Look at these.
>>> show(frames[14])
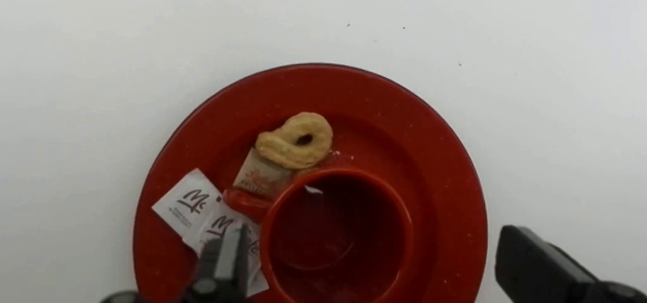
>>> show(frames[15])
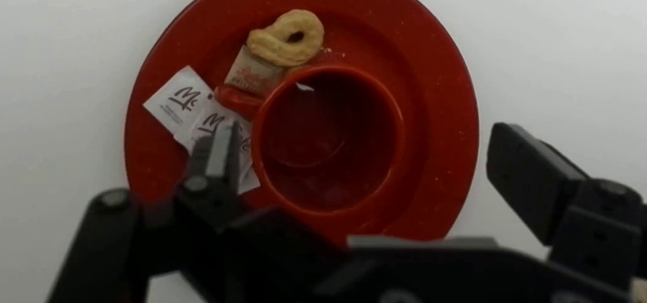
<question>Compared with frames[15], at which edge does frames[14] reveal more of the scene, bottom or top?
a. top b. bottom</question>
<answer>a</answer>
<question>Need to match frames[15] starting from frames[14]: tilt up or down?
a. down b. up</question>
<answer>a</answer>
